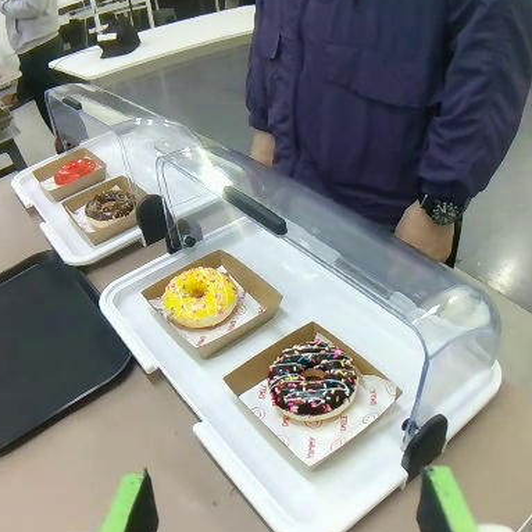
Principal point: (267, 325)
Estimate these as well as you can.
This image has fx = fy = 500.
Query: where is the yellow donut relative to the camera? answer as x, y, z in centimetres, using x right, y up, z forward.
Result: (-8.5, 3.9, 63.6)
